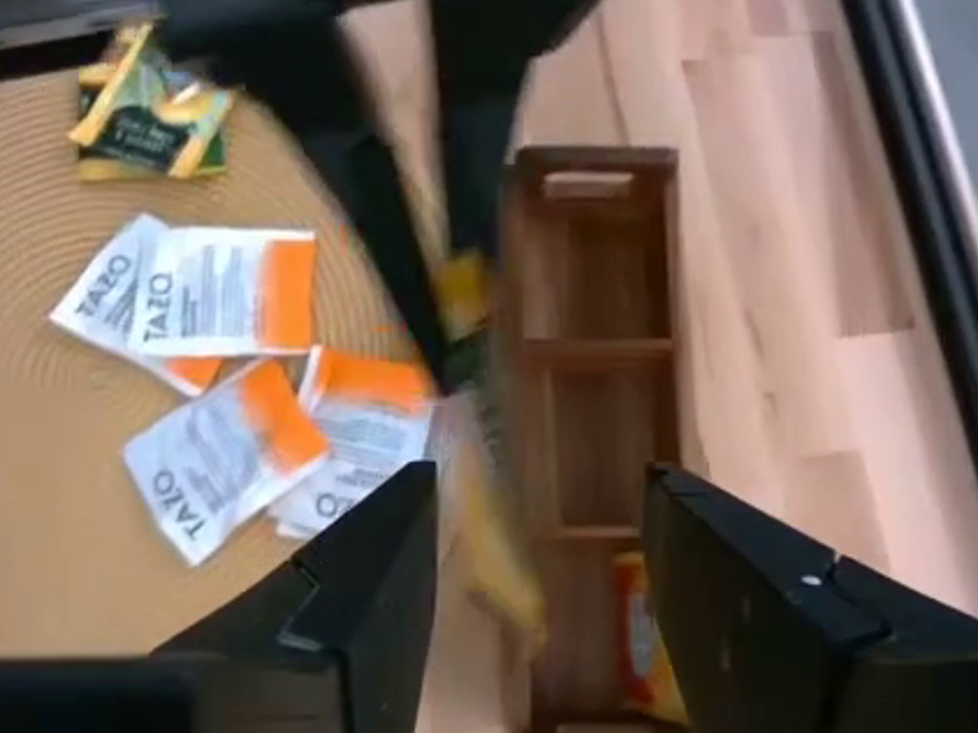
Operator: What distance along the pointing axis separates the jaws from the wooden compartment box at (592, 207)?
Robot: 0.268 m
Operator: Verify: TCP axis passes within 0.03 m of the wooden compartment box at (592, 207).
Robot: no
